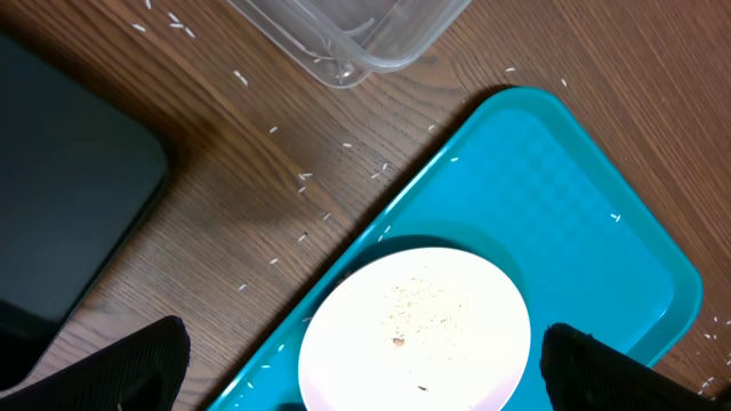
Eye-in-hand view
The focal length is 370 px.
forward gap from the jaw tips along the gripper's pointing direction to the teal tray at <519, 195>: 19.7 centimeters
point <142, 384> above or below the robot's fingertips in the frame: Below
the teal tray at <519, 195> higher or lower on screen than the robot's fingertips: Higher
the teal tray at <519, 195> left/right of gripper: Right
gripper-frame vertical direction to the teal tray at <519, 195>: Down
